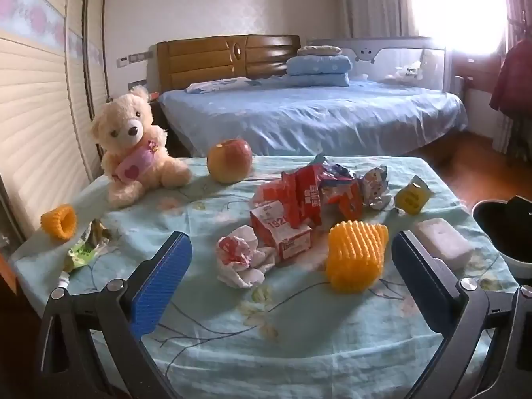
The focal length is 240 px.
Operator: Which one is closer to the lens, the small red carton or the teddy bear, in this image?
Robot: the small red carton
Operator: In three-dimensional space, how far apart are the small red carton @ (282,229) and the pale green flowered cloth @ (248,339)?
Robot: 0.146 m
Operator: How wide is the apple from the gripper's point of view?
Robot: 0.092 m
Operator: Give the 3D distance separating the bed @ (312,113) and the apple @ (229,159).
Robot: 0.407 m
